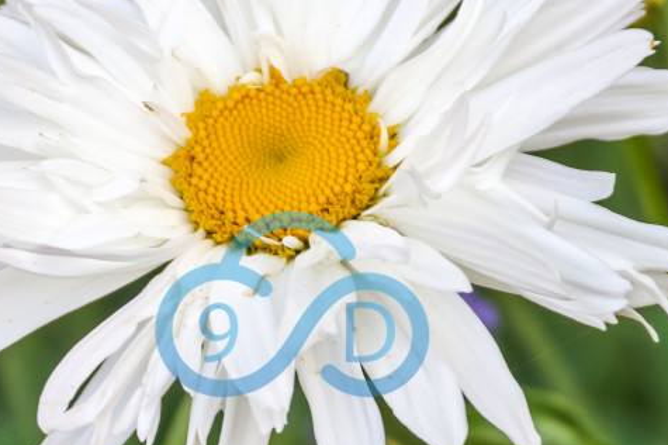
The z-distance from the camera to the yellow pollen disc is 22 cm.
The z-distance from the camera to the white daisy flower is 23 cm.
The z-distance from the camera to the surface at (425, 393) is 22 cm.
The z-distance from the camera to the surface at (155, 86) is 23 cm.
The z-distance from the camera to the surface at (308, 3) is 23 cm.
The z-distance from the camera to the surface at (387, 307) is 22 cm.
